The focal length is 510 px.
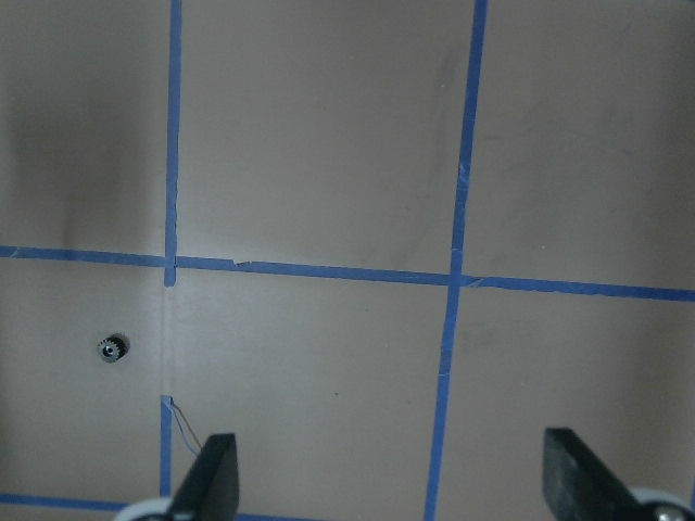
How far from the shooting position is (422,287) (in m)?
0.433

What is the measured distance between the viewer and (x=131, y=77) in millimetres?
416

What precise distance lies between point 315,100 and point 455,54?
0.387 feet

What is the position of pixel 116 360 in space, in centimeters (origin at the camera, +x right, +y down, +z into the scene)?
(-20.9, 9.0, 45.3)

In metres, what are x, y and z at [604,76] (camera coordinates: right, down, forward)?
(0.203, -0.147, 0.402)

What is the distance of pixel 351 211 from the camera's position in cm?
42.6

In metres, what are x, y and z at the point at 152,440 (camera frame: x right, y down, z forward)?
(-0.181, 0.165, 0.463)

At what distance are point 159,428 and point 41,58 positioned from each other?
335 mm

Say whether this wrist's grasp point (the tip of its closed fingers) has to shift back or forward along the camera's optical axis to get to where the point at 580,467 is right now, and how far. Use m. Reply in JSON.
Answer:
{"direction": "back", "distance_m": 0.038}

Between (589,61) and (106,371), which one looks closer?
(589,61)

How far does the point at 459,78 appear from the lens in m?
0.407

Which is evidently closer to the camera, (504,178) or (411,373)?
(504,178)

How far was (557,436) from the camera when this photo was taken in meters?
0.138

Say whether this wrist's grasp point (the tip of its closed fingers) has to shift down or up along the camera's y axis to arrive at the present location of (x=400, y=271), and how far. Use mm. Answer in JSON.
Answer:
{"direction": "up", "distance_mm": 48}

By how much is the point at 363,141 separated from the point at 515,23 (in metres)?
0.151

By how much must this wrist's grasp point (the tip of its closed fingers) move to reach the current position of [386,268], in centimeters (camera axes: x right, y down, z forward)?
(1.9, -5.1, 27.2)

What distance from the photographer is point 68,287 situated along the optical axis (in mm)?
445

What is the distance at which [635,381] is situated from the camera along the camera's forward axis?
438 millimetres

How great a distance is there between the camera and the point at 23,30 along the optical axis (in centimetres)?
41.3

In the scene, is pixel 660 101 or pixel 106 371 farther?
pixel 106 371

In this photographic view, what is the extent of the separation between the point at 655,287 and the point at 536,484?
0.203 metres

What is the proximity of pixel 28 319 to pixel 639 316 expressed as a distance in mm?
534

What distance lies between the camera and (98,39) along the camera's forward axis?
0.412m

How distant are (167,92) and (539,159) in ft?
1.018

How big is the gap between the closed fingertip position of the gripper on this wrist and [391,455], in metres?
0.321
